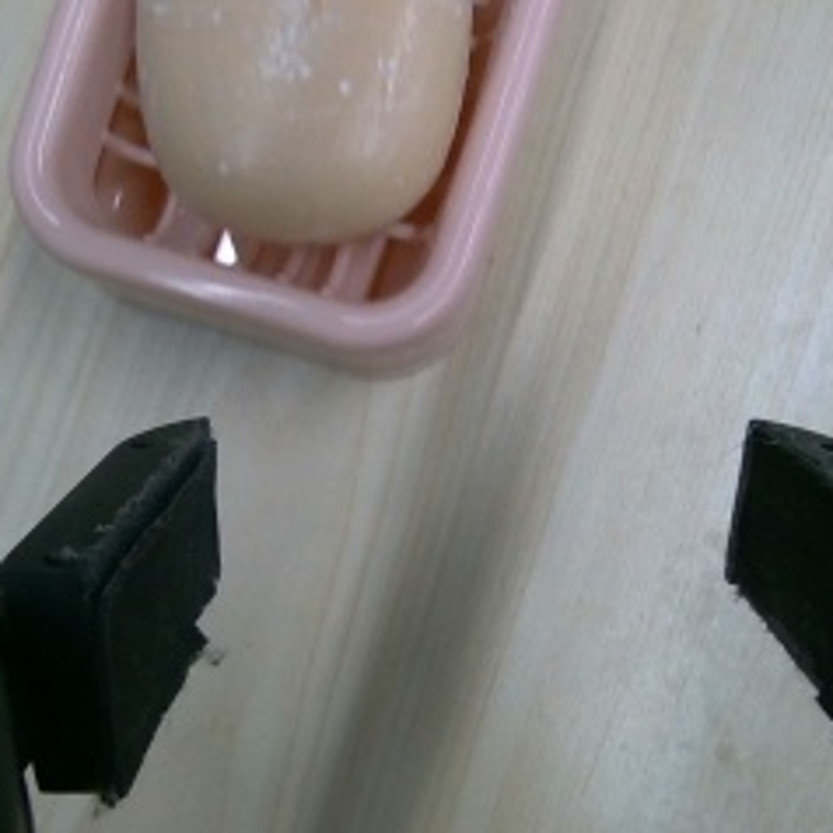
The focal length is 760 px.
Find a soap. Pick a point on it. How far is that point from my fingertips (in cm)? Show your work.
Where the fingertips would meet: pixel (474, 470), depth ≈ 11.4 cm
Soap: pixel (302, 96), depth ≈ 12.0 cm
Ahead = object depth - fingertip depth = 12.0 - 11.4 = 0.6 cm
Right of the fingertips ≈ -2.7 cm
Down from the fingertips ≈ -5.9 cm
Total distance = √(ahead² + right² + down²) = √(0.6² + (-2.7)² + (-5.9)²) = 6.5 cm
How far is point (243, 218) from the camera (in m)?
0.128
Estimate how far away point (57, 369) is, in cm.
16.3
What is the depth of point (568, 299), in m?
0.161
